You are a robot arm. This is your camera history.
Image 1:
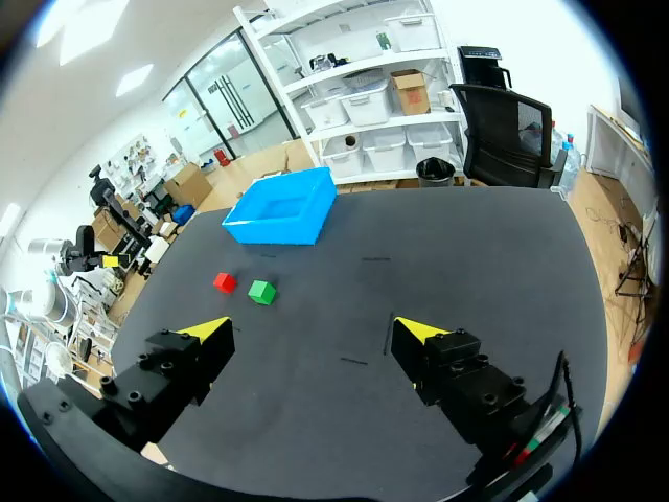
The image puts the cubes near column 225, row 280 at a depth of 0.406 meters.
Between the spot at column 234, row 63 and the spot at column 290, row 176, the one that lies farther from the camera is the spot at column 234, row 63.
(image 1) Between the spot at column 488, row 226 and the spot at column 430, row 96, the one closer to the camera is the spot at column 488, row 226.
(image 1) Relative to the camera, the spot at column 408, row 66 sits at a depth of 1.112 meters.
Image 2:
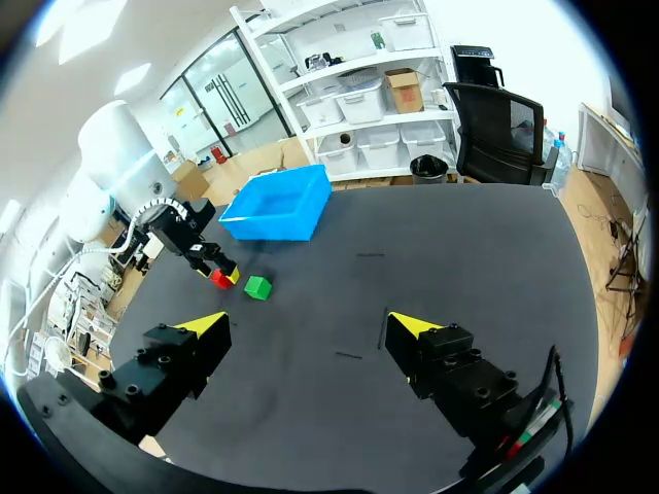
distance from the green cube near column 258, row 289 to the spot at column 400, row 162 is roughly 1.406 meters
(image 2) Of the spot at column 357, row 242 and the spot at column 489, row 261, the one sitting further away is the spot at column 357, row 242.
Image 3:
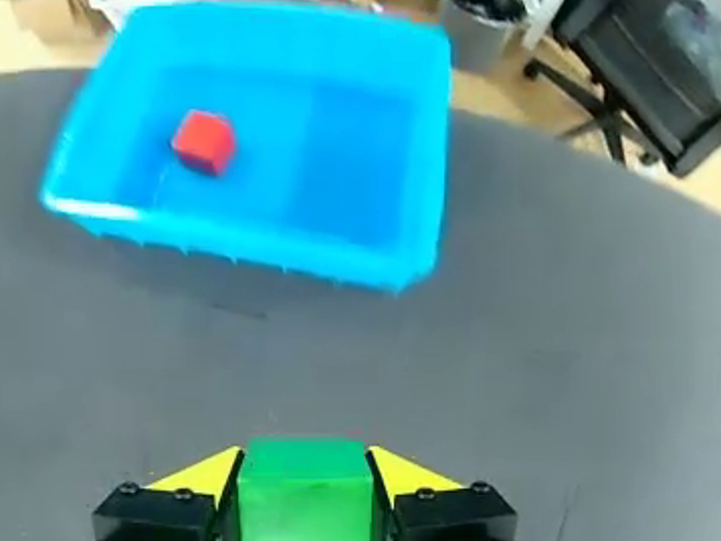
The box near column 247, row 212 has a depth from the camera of 0.273 meters.
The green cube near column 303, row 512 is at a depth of 0.089 meters.
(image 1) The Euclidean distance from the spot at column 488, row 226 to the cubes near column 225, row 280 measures 0.490 meters.
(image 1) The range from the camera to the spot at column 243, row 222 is 0.434 meters.
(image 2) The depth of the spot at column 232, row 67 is 2.503 meters.
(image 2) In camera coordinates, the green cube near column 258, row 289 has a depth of 0.344 meters.
